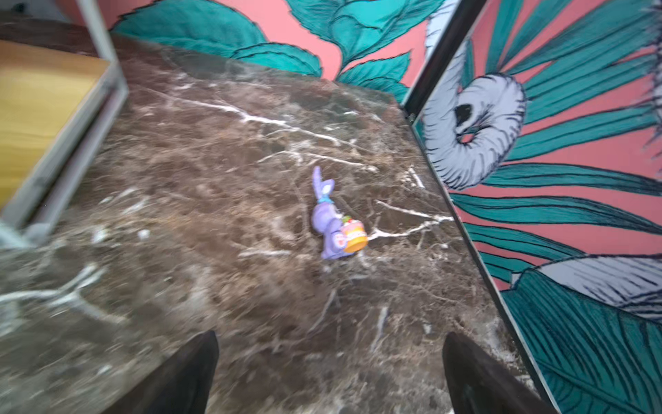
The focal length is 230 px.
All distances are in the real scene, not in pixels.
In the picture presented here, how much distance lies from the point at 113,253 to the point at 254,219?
116mm

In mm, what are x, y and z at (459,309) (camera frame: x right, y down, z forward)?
(145, 99, 254)

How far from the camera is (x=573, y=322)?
0.259 m

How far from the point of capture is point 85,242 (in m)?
0.190

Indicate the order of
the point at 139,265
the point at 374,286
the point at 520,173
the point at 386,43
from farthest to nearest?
the point at 386,43 → the point at 520,173 → the point at 374,286 → the point at 139,265

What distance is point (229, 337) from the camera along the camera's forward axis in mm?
183

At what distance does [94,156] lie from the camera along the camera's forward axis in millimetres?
234

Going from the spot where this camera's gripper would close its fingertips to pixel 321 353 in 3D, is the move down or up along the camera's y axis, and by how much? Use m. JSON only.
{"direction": "down", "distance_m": 0.059}

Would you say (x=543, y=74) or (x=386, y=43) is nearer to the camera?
(x=543, y=74)

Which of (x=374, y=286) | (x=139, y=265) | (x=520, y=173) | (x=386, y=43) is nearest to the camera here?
(x=139, y=265)

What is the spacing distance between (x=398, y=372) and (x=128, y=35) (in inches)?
22.05

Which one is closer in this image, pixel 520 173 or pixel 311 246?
pixel 311 246

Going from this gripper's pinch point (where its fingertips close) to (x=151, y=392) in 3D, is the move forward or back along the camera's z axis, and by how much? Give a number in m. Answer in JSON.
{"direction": "back", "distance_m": 0.032}

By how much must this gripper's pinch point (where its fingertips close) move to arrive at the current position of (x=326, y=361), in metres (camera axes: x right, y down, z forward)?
(-0.001, 0.064, 0.097)

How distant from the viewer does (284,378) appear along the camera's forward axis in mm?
178

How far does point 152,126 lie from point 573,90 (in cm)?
49.5

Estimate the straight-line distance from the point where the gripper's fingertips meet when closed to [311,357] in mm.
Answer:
114

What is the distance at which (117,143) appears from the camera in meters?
0.249

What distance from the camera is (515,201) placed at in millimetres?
326

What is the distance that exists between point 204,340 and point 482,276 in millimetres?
319

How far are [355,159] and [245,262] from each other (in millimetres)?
210

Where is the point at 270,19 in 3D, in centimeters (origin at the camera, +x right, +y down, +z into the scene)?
(-9.4, -29.7, 38.2)

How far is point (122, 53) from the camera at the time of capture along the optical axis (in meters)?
0.328

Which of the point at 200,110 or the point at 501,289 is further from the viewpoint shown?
the point at 501,289

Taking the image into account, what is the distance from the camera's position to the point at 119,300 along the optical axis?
0.176m

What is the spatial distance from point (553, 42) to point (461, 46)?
16.1 centimetres

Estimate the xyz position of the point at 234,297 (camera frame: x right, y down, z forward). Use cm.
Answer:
(-8.0, 6.8, 19.9)
